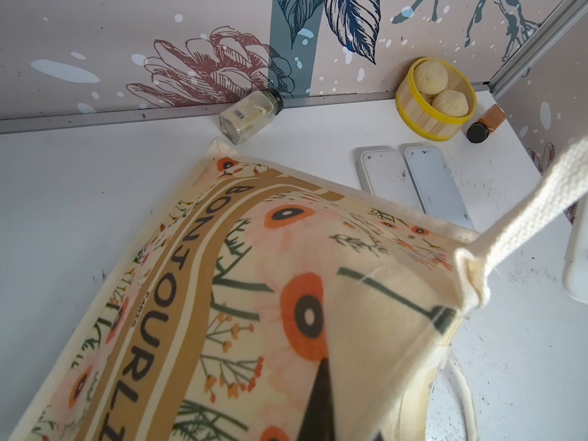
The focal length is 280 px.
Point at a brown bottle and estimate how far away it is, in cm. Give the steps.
Location: (486, 122)
Endpoints: (469, 140), (502, 111)
Size in the image = √((502 − 469)² + (140 − 111)²) = 44 px
Physical size ≈ 10.6 cm
Depth = focal length × physical size / size in the image = 280 × 10.6 / 44 = 67.5 cm
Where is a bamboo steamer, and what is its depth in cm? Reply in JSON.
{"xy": [436, 110], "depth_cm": 55.3}
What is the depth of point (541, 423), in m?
0.441
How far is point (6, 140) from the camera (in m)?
0.367
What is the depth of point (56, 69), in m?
0.370
